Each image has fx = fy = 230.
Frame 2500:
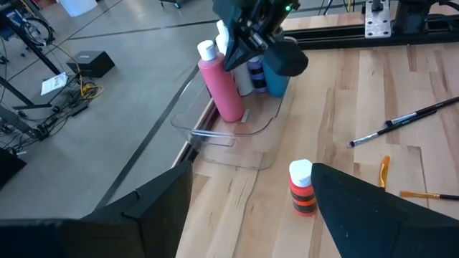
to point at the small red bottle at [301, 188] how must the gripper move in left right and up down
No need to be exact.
right 3 inches, down 4 inches

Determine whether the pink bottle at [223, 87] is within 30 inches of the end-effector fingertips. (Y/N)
Y

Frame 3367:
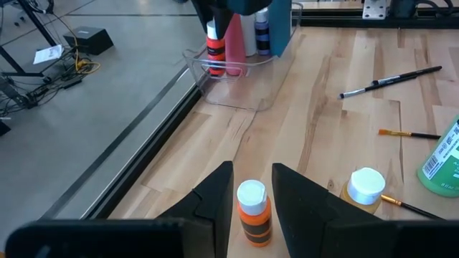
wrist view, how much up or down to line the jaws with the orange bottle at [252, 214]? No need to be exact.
down 4 inches

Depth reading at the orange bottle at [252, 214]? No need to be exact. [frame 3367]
9 inches

